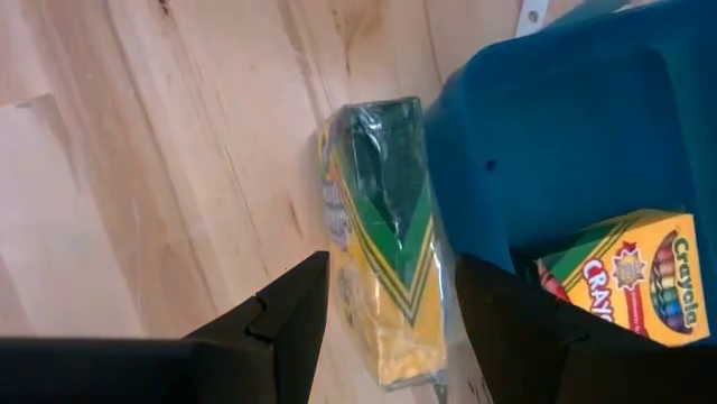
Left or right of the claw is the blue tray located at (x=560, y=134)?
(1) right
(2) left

(1)

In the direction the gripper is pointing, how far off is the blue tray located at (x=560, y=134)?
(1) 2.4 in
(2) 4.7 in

(2)

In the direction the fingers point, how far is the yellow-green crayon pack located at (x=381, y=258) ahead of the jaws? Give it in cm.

1.4 cm

